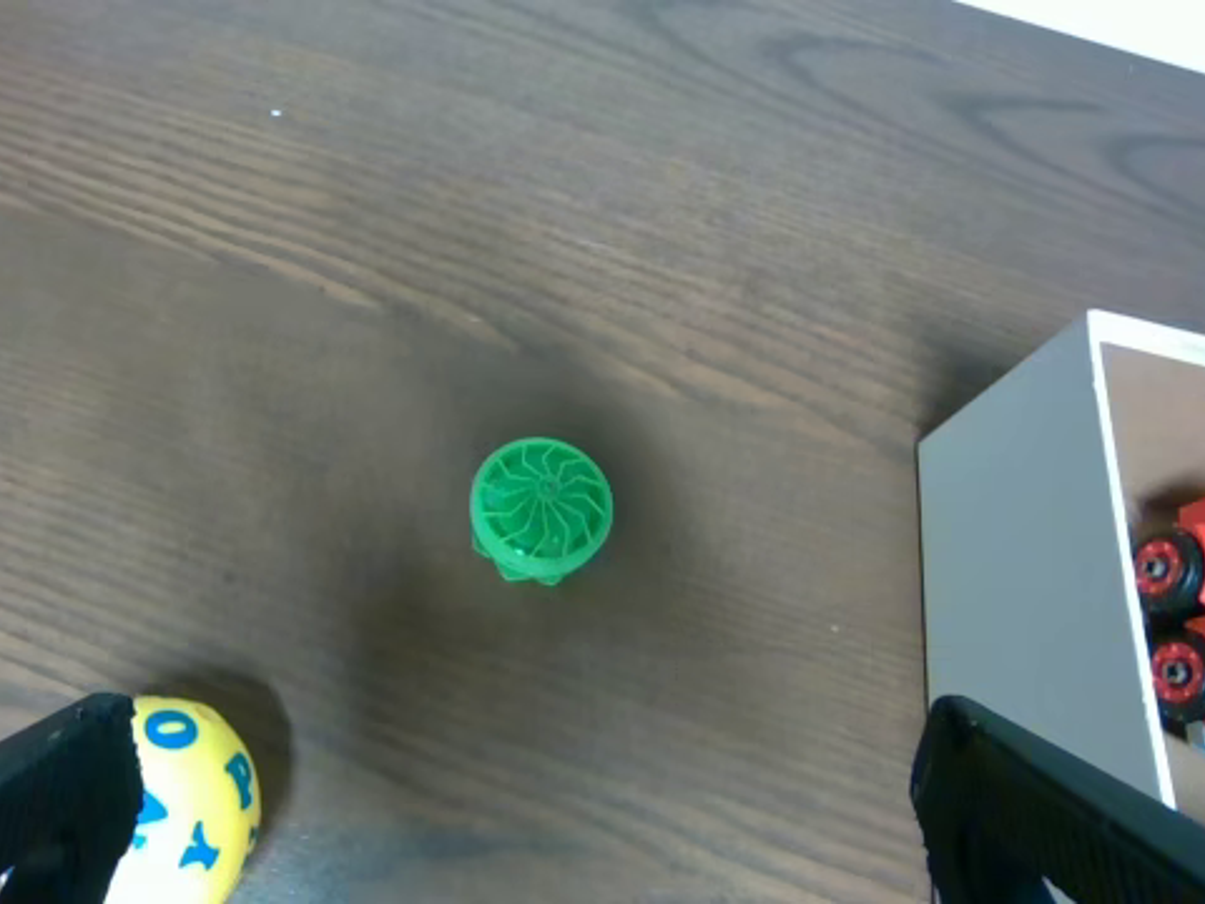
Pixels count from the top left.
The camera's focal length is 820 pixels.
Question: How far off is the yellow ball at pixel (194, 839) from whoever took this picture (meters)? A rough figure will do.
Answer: 0.21 meters

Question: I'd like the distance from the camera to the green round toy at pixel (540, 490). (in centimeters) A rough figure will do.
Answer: 29 centimeters

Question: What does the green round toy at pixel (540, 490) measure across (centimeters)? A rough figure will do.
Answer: 5 centimeters

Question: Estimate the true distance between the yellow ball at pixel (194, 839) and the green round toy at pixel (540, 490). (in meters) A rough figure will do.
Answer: 0.15 meters

